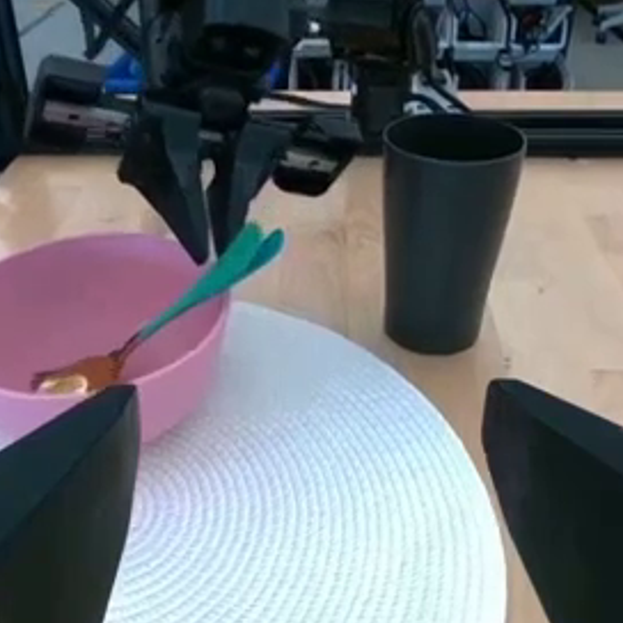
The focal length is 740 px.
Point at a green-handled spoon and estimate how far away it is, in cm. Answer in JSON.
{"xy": [250, 253], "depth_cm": 37.3}
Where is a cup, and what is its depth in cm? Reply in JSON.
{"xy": [475, 191], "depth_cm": 39.2}
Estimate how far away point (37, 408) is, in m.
0.330
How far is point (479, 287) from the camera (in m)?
0.432
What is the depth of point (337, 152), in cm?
42.5
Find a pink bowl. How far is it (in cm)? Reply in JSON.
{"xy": [58, 303], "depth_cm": 43.7}
